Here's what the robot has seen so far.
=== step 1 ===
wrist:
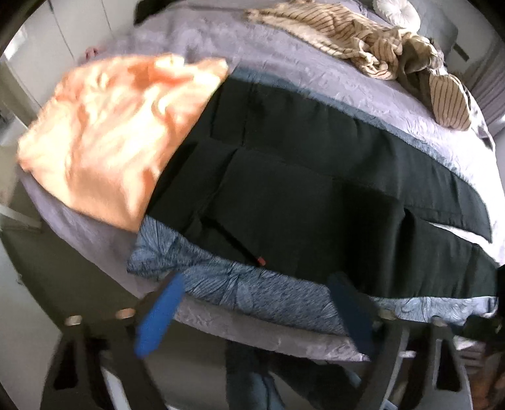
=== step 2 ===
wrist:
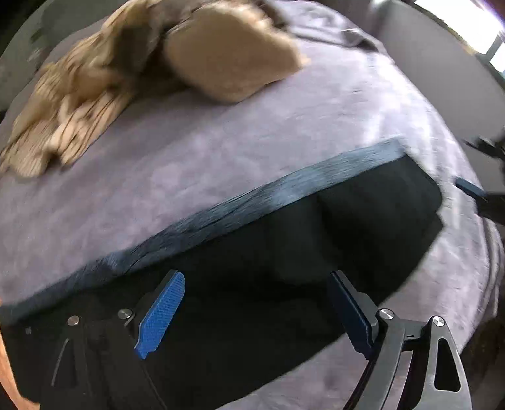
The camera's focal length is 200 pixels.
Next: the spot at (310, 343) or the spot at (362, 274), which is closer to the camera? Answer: The spot at (310, 343).
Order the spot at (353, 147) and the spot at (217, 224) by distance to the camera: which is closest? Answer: The spot at (217, 224).
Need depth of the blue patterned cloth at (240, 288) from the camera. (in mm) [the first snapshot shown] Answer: 206 millimeters.
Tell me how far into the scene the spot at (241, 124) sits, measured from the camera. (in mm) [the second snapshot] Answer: 277 millimeters.
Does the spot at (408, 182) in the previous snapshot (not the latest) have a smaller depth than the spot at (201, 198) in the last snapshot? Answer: Nope.
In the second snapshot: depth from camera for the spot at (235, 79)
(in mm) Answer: 262 millimeters.
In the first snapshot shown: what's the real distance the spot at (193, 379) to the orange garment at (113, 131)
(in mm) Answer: 999 millimeters.
